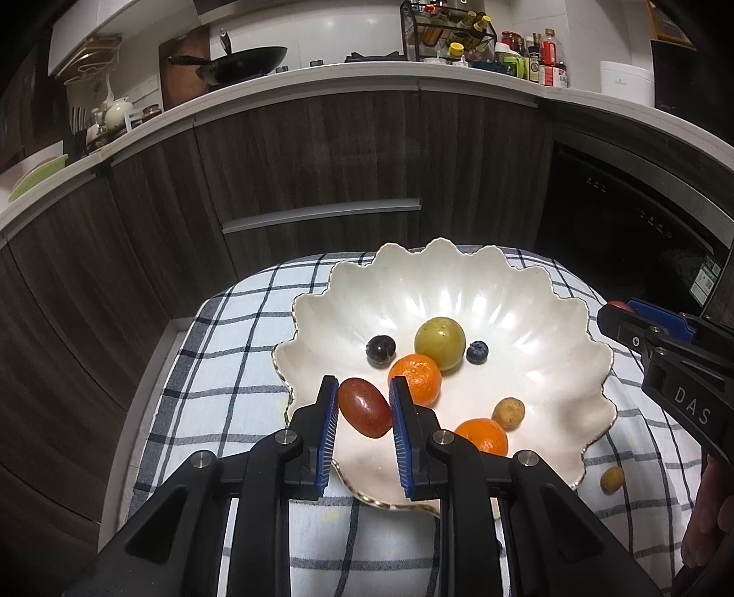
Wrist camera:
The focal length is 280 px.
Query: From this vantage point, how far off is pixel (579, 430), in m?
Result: 0.150 m
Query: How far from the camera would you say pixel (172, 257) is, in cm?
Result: 76.7 cm
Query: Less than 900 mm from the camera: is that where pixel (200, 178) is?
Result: yes
